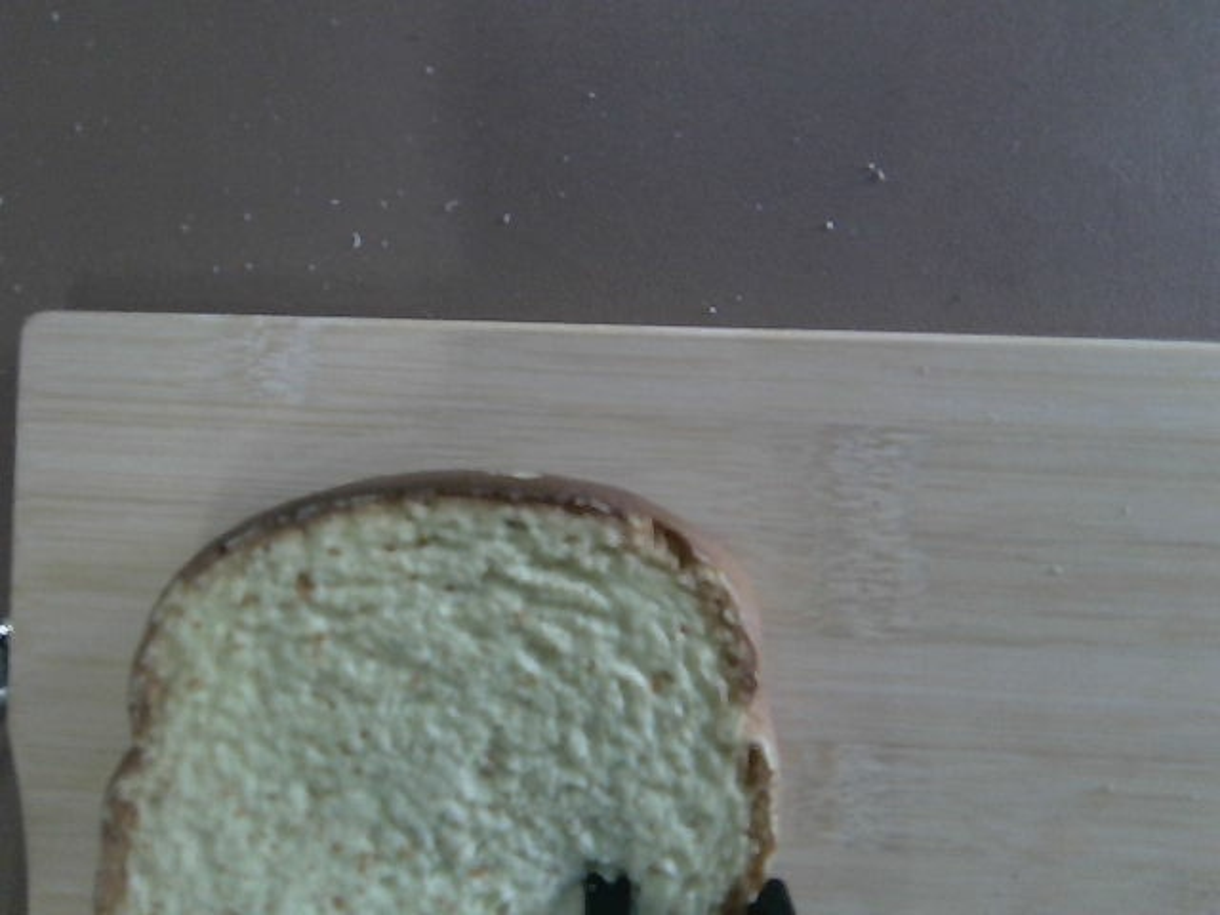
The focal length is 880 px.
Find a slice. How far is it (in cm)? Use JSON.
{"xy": [441, 725], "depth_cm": 13.9}
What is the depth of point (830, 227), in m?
0.18
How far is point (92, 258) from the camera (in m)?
0.18
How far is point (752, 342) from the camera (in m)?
0.16
